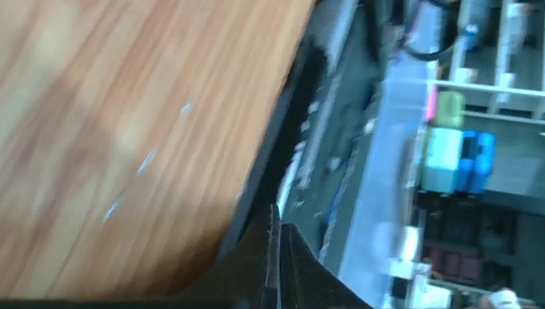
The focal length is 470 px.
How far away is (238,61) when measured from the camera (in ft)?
0.378

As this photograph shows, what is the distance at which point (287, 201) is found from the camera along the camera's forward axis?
0.541ft

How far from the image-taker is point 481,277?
10.802ft

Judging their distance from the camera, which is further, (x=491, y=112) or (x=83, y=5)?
(x=491, y=112)

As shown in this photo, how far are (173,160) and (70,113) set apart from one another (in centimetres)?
2.9

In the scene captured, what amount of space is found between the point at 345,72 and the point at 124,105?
15.4 centimetres

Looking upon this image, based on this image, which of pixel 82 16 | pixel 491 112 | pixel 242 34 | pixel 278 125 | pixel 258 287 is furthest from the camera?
pixel 491 112

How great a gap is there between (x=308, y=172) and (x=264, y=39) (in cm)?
7.0

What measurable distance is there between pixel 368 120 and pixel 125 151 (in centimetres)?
21.4

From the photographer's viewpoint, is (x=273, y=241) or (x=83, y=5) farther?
(x=273, y=241)

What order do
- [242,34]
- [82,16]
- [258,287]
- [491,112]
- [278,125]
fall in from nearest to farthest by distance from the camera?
1. [82,16]
2. [258,287]
3. [242,34]
4. [278,125]
5. [491,112]

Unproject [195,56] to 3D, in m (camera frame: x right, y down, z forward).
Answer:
(-0.016, -0.020, 0.096)

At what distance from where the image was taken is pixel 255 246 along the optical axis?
0.371ft

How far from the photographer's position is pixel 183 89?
0.093m

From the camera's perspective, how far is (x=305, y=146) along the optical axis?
178 millimetres

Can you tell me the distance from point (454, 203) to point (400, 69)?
345.1cm

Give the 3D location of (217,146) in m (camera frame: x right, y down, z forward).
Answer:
(-0.013, -0.002, 0.110)

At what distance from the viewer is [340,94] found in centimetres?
21.4

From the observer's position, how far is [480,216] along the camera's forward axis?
3.430m

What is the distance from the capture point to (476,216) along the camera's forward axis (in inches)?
135.40

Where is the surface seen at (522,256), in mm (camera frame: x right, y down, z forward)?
(1810, 738, 3287)

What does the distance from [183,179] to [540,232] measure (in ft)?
12.444
